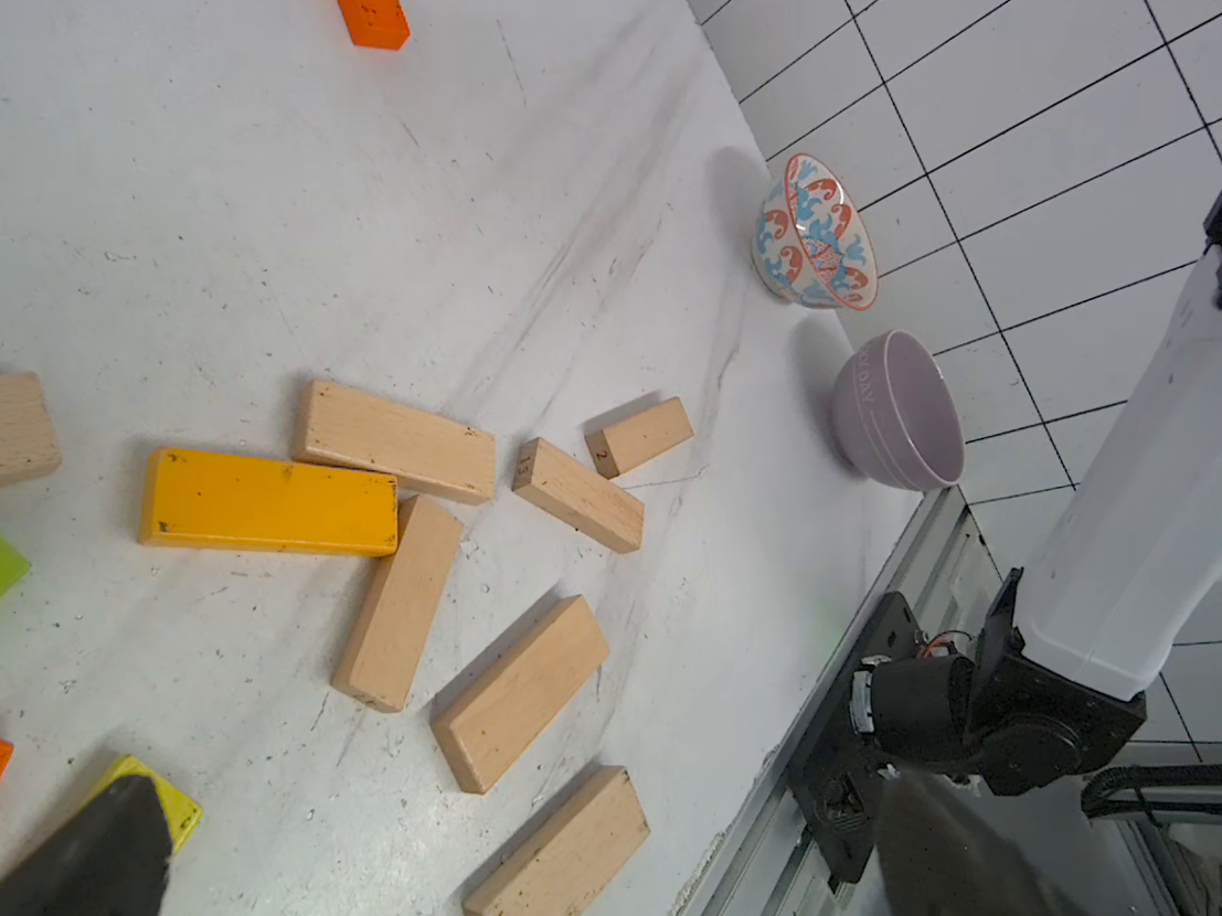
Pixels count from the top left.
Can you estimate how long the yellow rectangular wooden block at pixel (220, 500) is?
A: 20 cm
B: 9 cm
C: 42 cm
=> B
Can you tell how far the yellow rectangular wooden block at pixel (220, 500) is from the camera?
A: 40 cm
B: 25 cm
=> B
